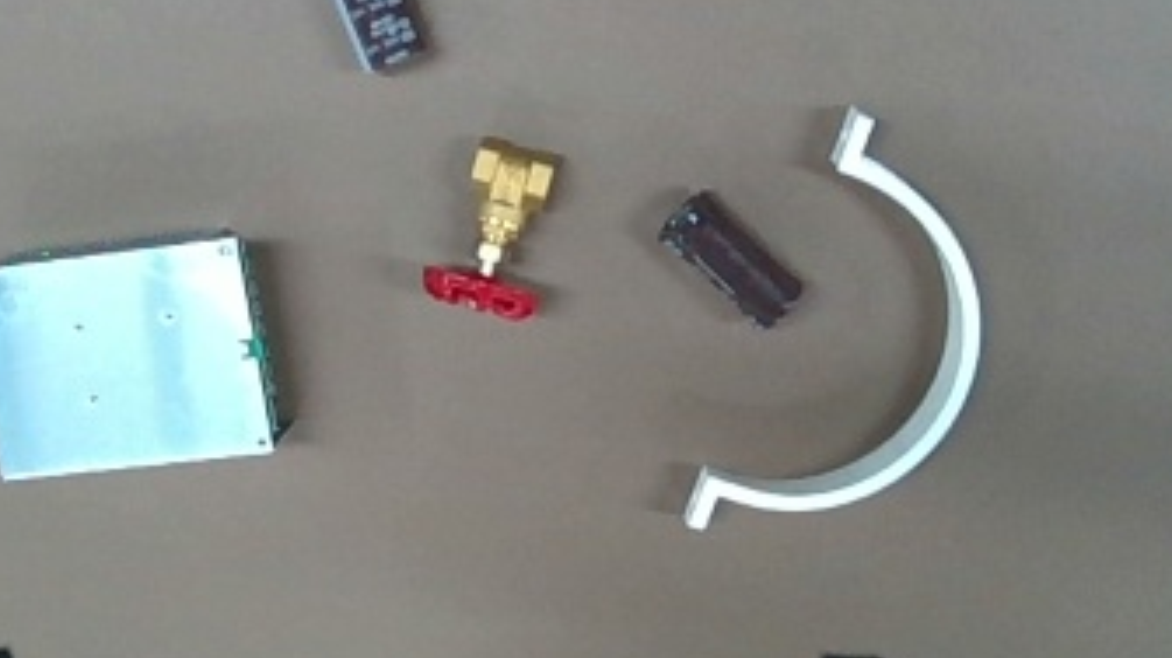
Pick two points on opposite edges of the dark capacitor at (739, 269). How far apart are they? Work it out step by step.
Real span ≈ 6.6 cm
Edge pixels: (677, 207), (786, 316)
Span in the image = √((786 − 677)² + (316 − 207)²) = 154 px
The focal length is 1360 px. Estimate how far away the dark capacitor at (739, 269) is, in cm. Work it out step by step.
Depth = focal length × real span / span in the image = 1360 × 6.6 / 154 = 58.3 cm
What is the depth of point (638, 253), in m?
0.611
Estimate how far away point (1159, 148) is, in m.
0.585
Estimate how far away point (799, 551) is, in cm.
63.1
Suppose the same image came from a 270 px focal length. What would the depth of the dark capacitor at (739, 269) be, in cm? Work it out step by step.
Depth = focal length × real span / span in the image = 270 × 6.6 / 154 = 11.6 cm
